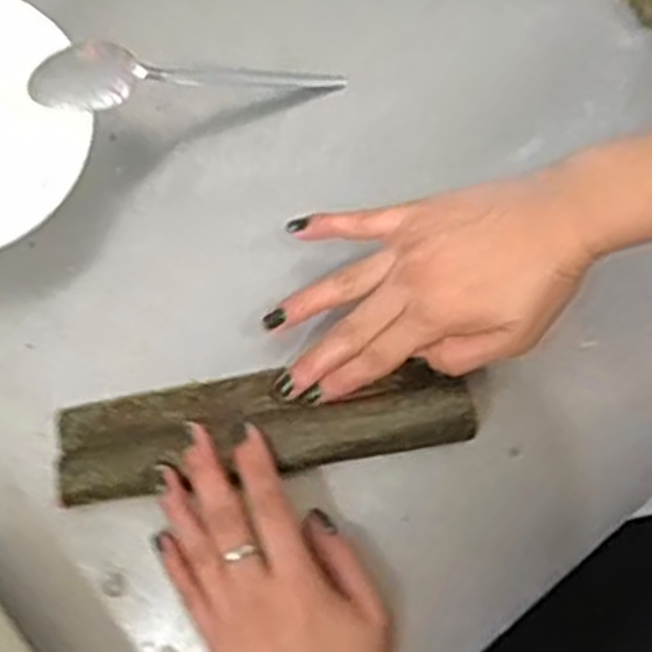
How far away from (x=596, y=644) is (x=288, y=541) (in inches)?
9.69

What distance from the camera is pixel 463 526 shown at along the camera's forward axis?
468 mm

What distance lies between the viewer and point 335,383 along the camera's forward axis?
0.470 metres

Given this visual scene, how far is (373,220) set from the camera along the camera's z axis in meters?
0.465

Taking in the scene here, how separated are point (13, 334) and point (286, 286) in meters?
0.144

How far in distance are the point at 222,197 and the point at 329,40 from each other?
11.1 centimetres

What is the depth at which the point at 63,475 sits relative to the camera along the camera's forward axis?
1.446 feet

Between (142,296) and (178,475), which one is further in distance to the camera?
(142,296)

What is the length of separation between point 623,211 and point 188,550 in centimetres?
25.0

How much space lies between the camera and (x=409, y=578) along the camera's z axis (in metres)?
0.461

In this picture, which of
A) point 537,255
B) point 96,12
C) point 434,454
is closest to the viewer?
point 537,255

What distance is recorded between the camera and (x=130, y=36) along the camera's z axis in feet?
1.754

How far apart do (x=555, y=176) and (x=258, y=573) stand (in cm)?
22.7

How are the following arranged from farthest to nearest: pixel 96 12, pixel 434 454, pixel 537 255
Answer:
pixel 96 12, pixel 434 454, pixel 537 255

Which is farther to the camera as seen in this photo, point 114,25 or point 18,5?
point 114,25

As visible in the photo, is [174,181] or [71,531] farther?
[174,181]

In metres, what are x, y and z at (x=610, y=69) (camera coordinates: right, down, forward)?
(0.156, -0.141, 0.537)

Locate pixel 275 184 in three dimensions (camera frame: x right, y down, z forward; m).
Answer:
(-0.028, -0.076, 0.510)

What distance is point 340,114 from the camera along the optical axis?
1.710ft

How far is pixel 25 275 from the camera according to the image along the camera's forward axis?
48.9 cm

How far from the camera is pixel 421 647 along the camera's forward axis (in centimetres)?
45.4

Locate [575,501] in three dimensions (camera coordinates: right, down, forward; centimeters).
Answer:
(12.4, 8.8, 47.9)

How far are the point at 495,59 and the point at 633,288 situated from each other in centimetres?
14.8
